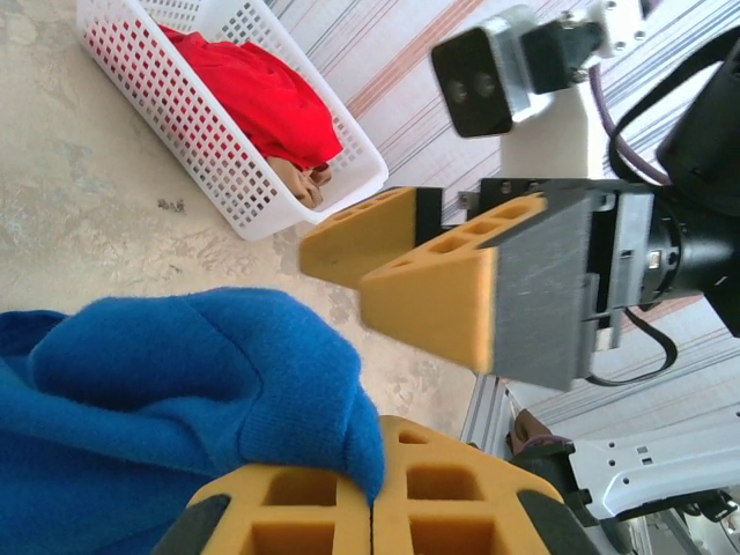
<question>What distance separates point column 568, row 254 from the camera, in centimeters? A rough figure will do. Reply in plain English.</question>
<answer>Maybe 13 centimeters.</answer>
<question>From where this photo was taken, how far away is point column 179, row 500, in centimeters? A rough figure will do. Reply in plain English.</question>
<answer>Close to 11 centimeters.</answer>
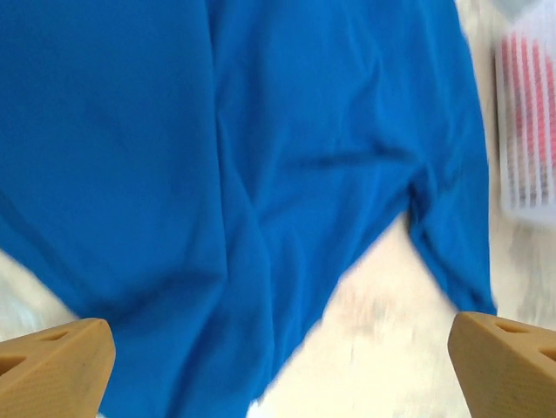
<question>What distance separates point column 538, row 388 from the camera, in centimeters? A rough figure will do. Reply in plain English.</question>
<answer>Maybe 6 centimeters.</answer>
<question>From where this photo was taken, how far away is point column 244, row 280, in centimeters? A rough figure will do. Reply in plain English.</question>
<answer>Close to 24 centimeters.</answer>
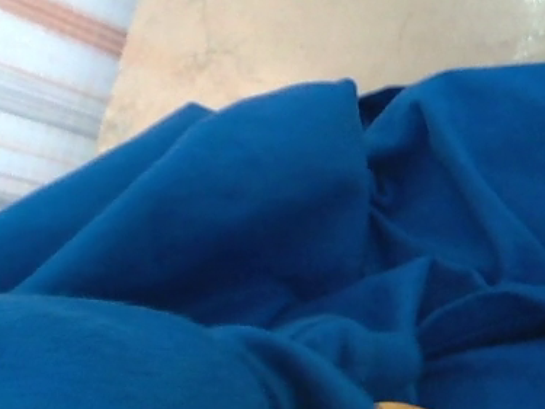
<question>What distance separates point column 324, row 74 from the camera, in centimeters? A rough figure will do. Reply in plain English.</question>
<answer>Maybe 36 centimeters.</answer>
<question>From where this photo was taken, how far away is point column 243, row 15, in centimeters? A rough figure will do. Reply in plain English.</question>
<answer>Close to 46 centimeters.</answer>
